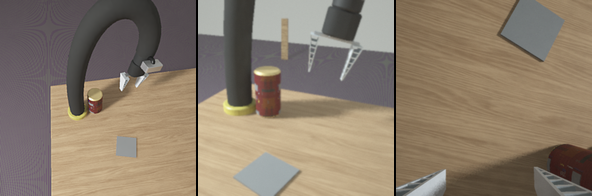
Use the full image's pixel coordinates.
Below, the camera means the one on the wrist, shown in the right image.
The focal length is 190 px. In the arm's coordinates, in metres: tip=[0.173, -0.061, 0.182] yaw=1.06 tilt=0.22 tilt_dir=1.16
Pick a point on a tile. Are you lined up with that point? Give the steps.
Tile: pixel (533, 28)
Going straight down, the gripper lands at: (476, 148)
Offset right in the image ≈ 0.095 m
Offset up in the image ≈ 0.187 m
Image right, in the arm's axes = (cos(yaw), sin(yaw)) = (cos(1.06), sin(1.06)) = (0.489, 0.872)
Image up, in the arm's axes = (-sin(yaw), cos(yaw)) = (-0.872, 0.489)
Move = offset right × image right + offset up × image up = 0.095 × (0.489, 0.872) + 0.187 × (-0.872, 0.489) = (-0.117, 0.174) m
Goal = tip + move = (0.173, -0.061) + (-0.117, 0.174) = (0.056, 0.113) m
Length of the move = √((-0.117)² + 0.174²) = 0.210 m
Lined up (within 0.02 m)? 0.210 ≥ 0.02, so no
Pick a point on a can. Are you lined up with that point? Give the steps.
Can: pixel (591, 170)
Going straight down, the gripper lands at: (476, 148)
Offset right in the image ≈ 0.117 m
Offset up in the image ≈ -0.012 m
Image right, in the arm's axes = (cos(yaw), sin(yaw)) = (cos(1.06), sin(1.06)) = (0.489, 0.872)
Image up, in the arm's axes = (-sin(yaw), cos(yaw)) = (-0.872, 0.489)
Move = offset right × image right + offset up × image up = 0.117 × (0.489, 0.872) + (-0.012) × (-0.872, 0.489) = (0.068, 0.096) m
Goal = tip + move = (0.173, -0.061) + (0.068, 0.096) = (0.241, 0.035) m
Length of the move = √(0.068² + 0.096²) = 0.118 m
Lined up (within 0.02 m)? 0.118 ≥ 0.02, so no
